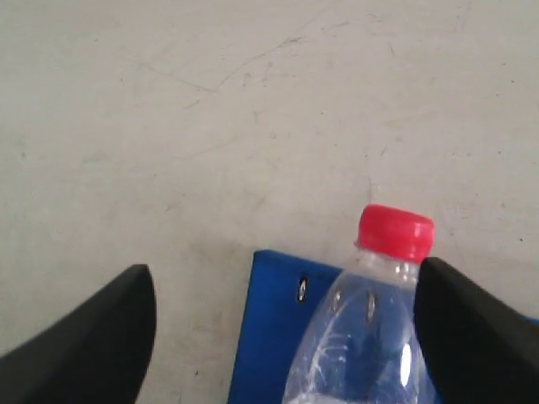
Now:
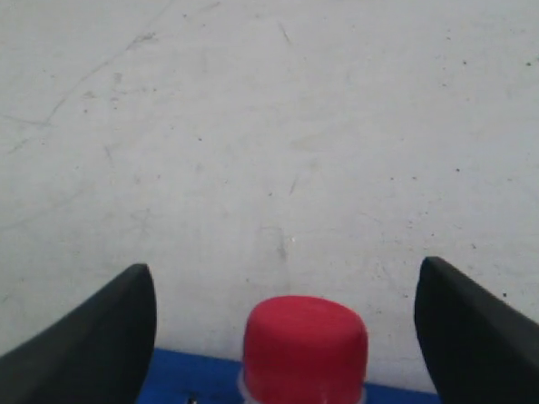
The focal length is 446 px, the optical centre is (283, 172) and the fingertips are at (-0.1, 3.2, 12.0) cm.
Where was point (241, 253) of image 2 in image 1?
[340, 193]
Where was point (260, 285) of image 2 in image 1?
[351, 216]
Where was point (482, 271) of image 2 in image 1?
[507, 223]
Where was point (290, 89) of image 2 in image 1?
[390, 86]
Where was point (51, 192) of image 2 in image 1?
[212, 137]
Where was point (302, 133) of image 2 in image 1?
[394, 116]
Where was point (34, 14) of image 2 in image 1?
[215, 16]
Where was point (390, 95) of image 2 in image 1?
[459, 98]
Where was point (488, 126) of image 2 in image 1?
[523, 125]
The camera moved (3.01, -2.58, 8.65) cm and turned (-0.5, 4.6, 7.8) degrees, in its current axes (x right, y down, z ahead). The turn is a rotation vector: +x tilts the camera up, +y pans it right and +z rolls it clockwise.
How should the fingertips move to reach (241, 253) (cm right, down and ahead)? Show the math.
Same point in image 1: (340, 193)
Lens distortion: small
With the camera's turn undone = (340, 193) rotated by (0.5, -4.6, -7.8) degrees = (306, 184)
Parallax in y = 184 - 253 = -69 px
Pixels from centre = 184 - 172 = 12 px
Depth = (focal length · move down - pixels from centre · move ahead) / parallax = (446 · (-2.58) - 12 · 8.65) / (-69) = (-1150.68 - 103.8) / (-69) = -1254.48 / (-69) = 18.2 cm
Right of the camera = (x - centre x) · depth / focal length = (241 - 283) · 18.2 / 446 = -1.7 cm
Down from the camera = (y - centre y) · depth / focal length = (253 - 172) · 18.2 / 446 = 3.3 cm
From the fingertips = (right, down, depth) - fingertips = (-1.7, 3.3, 18.2) - (-0.1, 3.2, 12.0) = (-1.6, 0.1, 6.2) cm
Would closing now pinch that exact spot? no
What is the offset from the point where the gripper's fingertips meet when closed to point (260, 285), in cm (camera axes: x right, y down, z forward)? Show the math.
Same point in image 1: (351, 216)
Lens distortion: small
With the camera's turn undone = (351, 216) rotated by (0.5, -4.6, -7.8) degrees = (320, 205)
Parallax in y = 205 - 285 = -80 px
Pixels from centre = 205 - 172 = 33 px
Depth = (focal length · move down - pixels from centre · move ahead) / parallax = (446 · (-2.58) - 33 · 8.65) / (-80) = (-1150.68 - 285.45) / (-80) = -1436.13 / (-80) = 18.0 cm
Right of the camera = (x - centre x) · depth / focal length = (260 - 283) · 18.0 / 446 = -0.9 cm
Down from the camera = (y - centre y) · depth / focal length = (285 - 172) · 18.0 / 446 = 4.6 cm
From the fingertips = (right, down, depth) - fingertips = (-0.9, 4.6, 18.0) - (-0.1, 3.2, 12.0) = (-0.8, 1.4, 6.0) cm
Would closing now pinch that exact spot? no
